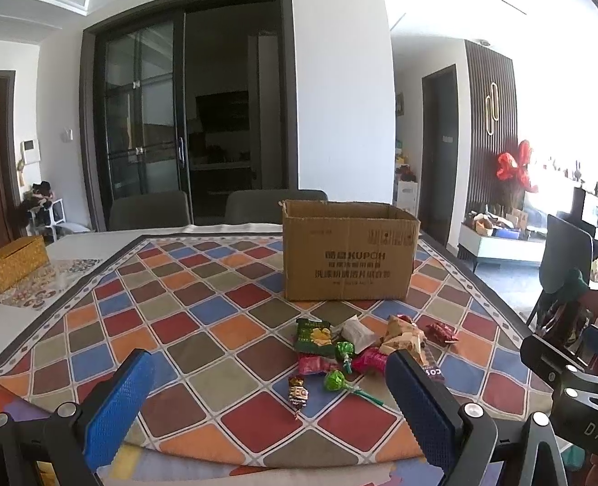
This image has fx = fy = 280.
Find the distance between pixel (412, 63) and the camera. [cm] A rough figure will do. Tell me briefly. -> Pixel (412, 63) sits 303 cm from the camera.
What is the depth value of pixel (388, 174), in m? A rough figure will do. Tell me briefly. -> Pixel (388, 174) appears at a camera distance of 1.63 m.
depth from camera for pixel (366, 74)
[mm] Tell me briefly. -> From where the picture was taken, pixel (366, 74) is about 1428 mm away.
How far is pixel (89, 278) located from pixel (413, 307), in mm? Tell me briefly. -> Measured in 3D, the distance from pixel (89, 278) to pixel (413, 307) is 720 mm.
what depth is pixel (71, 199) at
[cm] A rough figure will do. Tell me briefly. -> Relative to the camera, pixel (71, 199) sits at a depth of 161 cm.
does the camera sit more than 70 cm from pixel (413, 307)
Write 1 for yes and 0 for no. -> 0
